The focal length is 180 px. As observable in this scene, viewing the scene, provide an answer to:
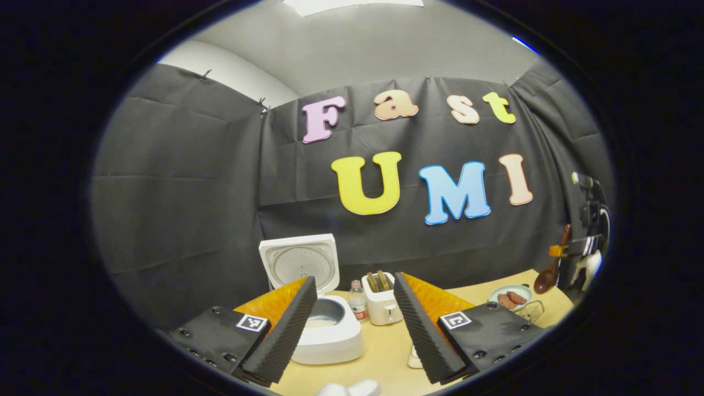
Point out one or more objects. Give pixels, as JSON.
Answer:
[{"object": "chopstick holder", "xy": [531, 311]}]

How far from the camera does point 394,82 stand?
0.827 metres

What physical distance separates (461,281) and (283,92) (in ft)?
10.520

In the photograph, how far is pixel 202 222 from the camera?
0.598 meters

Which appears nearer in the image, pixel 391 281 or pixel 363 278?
pixel 391 281

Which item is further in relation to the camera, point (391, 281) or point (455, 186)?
point (455, 186)

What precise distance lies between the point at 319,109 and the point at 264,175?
572mm

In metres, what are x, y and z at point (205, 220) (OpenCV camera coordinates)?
(-0.703, 0.107, 0.614)

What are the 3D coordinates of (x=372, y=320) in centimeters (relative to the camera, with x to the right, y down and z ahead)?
(7.1, 50.4, 50.6)

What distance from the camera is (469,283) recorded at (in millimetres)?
678

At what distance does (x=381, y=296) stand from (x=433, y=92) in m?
1.146

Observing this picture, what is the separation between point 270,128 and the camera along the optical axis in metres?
1.018

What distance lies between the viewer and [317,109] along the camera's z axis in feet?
3.096

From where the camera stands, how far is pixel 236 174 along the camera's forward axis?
832 millimetres

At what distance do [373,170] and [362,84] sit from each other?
680mm

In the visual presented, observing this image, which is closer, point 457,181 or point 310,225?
point 457,181

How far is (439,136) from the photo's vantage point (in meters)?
0.747

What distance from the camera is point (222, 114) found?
2.317 ft
